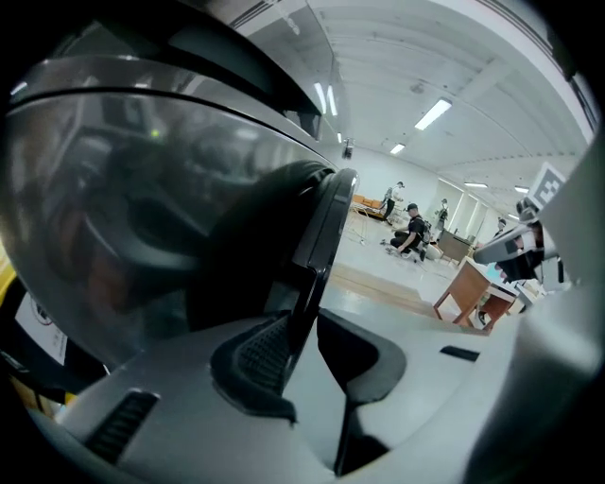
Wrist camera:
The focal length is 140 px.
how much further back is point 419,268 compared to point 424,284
0.43 metres.
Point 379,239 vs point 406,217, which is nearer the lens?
Point 379,239.
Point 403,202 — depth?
4.92 metres.
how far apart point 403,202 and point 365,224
2.49 metres.
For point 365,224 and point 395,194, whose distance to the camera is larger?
Point 395,194.
